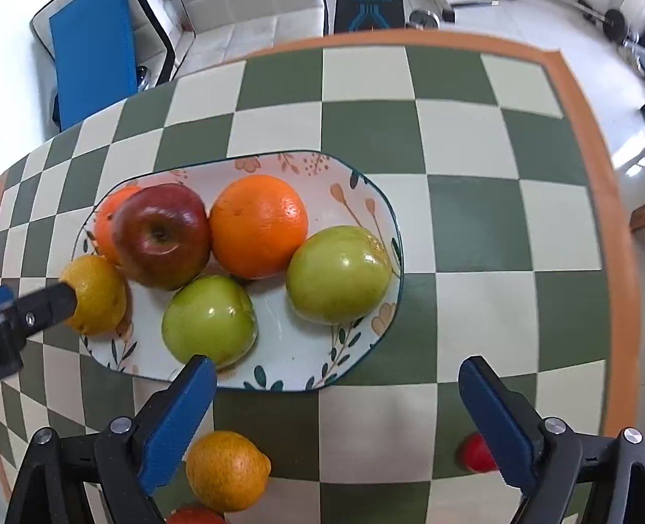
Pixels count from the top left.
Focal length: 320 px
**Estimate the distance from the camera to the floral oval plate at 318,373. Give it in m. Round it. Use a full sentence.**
The estimated depth of the floral oval plate at 318,373 from the camera is 0.18m.

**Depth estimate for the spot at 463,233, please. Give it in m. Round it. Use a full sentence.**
Looking through the camera, the spot at 463,233 is about 0.21m away.

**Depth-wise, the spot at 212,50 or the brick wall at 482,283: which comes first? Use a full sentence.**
I'd need a view that shows the brick wall, and this one doesn't.

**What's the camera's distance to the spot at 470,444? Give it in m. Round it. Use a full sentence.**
The spot at 470,444 appears at a camera distance of 0.17m.

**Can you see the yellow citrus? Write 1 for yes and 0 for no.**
1

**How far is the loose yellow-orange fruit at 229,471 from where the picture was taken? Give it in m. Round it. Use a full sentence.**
The loose yellow-orange fruit at 229,471 lies at roughly 0.15m from the camera.

